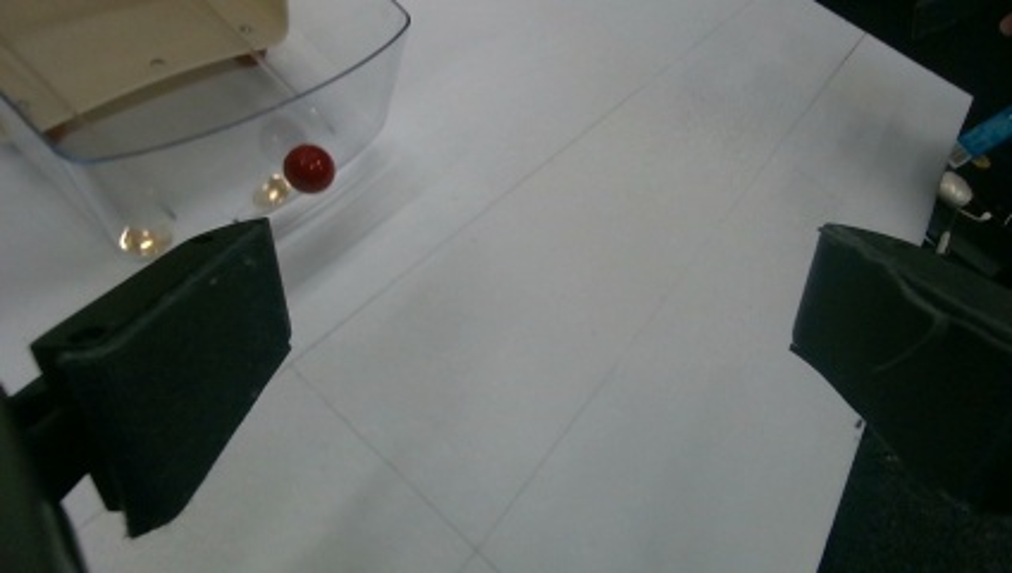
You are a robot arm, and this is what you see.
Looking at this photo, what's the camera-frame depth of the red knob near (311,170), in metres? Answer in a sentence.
In this image, the depth of the red knob near (311,170) is roughly 0.178 metres.

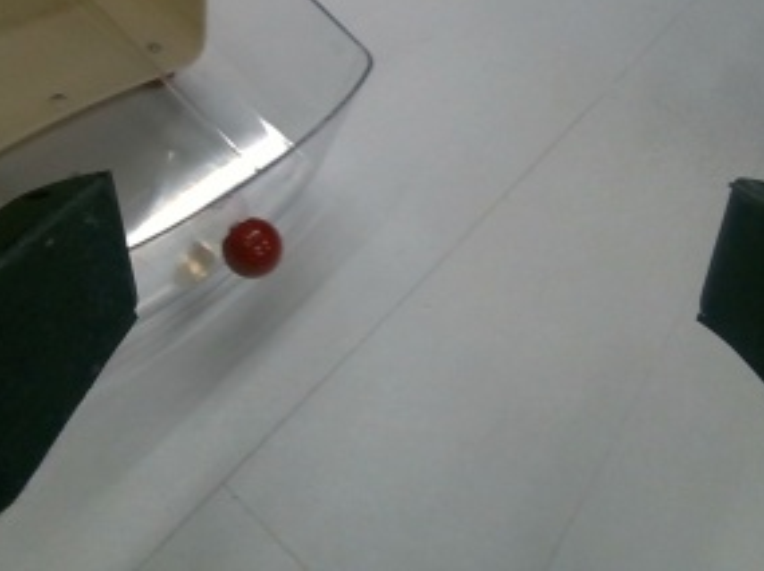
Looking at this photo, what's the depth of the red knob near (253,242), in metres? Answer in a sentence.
In this image, the depth of the red knob near (253,242) is roughly 0.163 metres.

